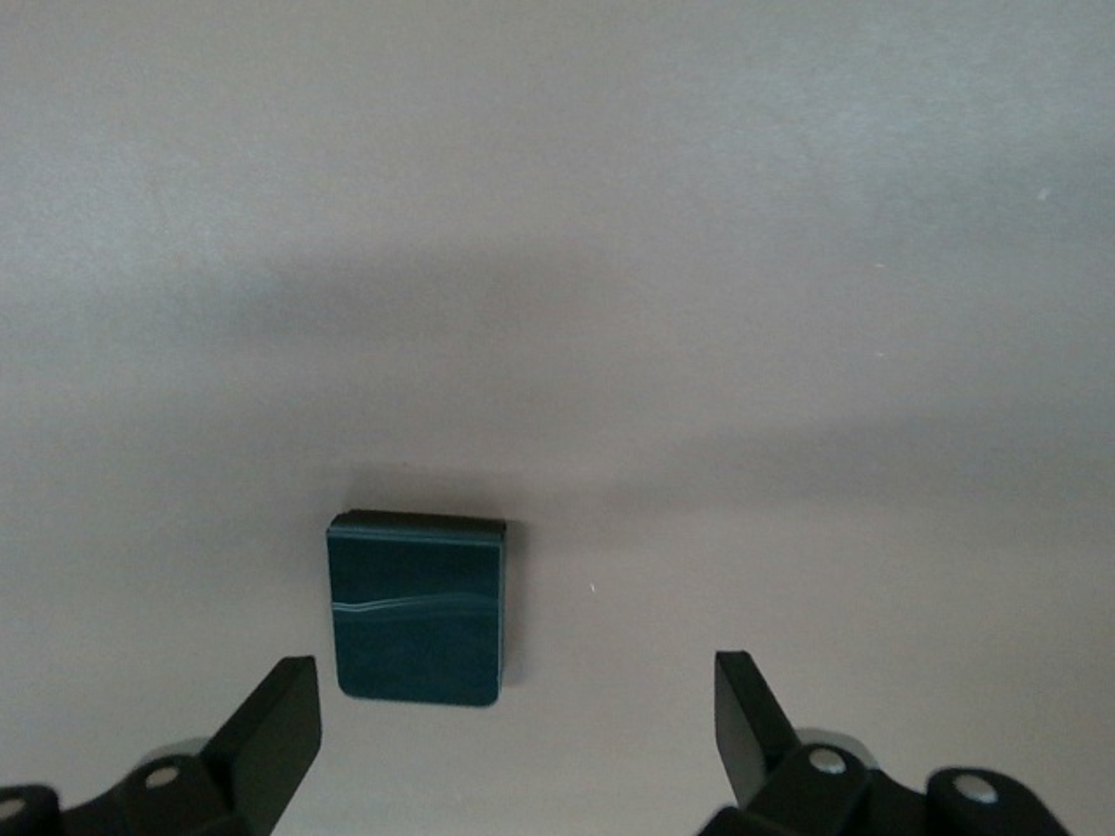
(1) Quick one: is the phone under 5 inches wide?
Solution: yes
(2) Can you tell how far the phone is from the camera in inches?
Solution: about 10.9 inches
